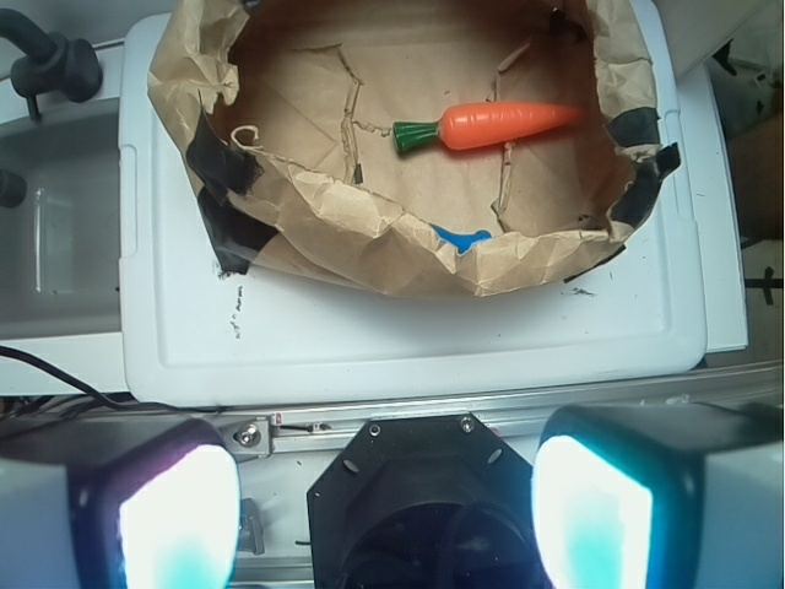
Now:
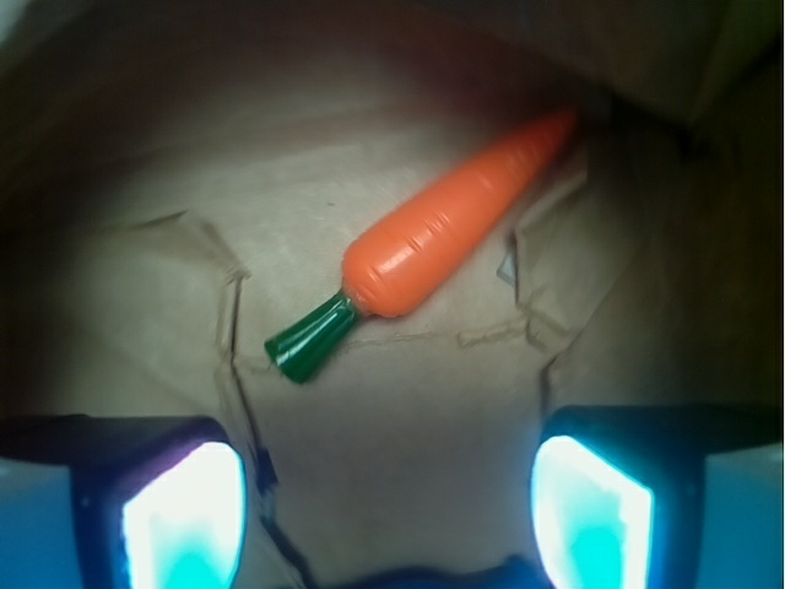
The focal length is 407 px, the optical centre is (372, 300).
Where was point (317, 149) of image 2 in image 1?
[403, 30]
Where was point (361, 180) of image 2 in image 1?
[423, 46]
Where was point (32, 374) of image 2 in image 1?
[246, 115]
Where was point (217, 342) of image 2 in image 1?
[345, 110]
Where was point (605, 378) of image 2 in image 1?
[538, 156]
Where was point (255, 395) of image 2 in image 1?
[358, 136]
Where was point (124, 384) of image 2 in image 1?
[294, 125]
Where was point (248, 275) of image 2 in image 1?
[363, 83]
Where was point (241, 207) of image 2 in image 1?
[364, 51]
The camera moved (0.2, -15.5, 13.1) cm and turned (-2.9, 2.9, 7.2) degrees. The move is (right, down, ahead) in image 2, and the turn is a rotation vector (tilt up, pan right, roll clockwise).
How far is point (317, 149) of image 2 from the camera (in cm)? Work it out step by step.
In image 1: (403, 30)
Lens distortion: too large to triangulate
Depth by eye ~ 13.8 cm
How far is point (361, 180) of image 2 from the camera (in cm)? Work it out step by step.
In image 1: (423, 46)
Lens distortion: too large to triangulate
Depth by eye ~ 13.9 cm
